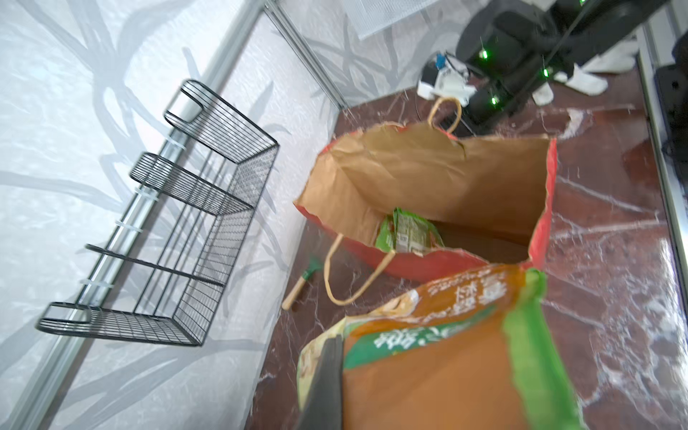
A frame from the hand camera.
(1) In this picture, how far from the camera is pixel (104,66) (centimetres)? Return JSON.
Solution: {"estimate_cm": 42.3}
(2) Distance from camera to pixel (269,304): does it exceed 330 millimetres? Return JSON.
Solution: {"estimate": true}
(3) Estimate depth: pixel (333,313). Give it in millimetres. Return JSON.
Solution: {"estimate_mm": 568}
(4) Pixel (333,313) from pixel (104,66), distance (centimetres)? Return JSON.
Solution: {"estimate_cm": 62.6}
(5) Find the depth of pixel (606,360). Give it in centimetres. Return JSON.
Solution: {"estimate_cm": 31.6}
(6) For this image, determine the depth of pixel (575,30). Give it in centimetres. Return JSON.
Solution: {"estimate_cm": 25.7}
